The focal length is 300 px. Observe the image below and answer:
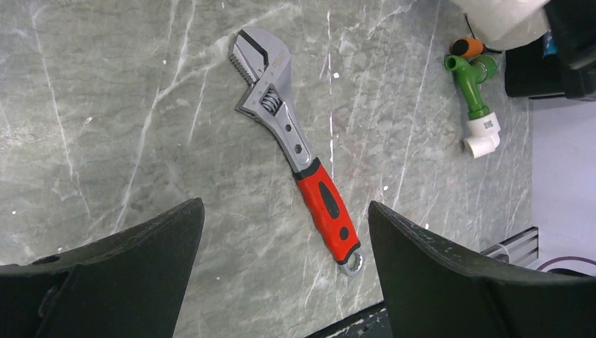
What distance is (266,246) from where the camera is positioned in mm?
264

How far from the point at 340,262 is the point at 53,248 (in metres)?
0.231

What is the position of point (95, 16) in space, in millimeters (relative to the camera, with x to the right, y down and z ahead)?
(-126, -96, 186)

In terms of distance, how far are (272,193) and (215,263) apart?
0.074 meters

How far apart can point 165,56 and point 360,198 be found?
0.757ft

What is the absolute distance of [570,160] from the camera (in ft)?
2.071

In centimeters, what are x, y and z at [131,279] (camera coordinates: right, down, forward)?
(-4.7, 3.1, 8.6)

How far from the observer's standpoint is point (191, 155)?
22.4cm

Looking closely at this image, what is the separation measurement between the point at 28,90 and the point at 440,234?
468 millimetres

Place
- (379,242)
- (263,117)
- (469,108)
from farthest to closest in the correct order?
(469,108)
(263,117)
(379,242)

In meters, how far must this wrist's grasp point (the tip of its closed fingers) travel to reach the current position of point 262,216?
0.116

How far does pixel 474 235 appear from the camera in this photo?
0.504 m

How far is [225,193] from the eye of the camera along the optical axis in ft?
0.790

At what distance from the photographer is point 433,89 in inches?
16.36

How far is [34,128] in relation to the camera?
171 millimetres

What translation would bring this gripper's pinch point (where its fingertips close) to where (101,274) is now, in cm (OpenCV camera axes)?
(-4.1, 0.7, -7.7)

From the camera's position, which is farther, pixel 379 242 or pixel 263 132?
pixel 263 132

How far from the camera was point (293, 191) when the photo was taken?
0.280 m

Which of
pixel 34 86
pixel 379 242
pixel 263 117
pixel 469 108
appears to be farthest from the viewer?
pixel 469 108

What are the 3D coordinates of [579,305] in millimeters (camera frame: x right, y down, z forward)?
(40, 19, 43)

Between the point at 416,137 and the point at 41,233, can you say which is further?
the point at 416,137

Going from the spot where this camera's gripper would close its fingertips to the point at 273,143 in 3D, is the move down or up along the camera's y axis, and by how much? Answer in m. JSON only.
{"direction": "up", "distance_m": 0.041}

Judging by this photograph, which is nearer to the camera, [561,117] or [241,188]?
[241,188]

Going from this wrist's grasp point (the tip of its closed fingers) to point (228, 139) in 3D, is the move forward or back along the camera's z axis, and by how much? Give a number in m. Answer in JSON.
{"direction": "forward", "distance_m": 0.092}

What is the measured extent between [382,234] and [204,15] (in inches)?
8.07

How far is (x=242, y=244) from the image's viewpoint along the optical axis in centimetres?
25.0

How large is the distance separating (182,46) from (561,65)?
1.874 feet
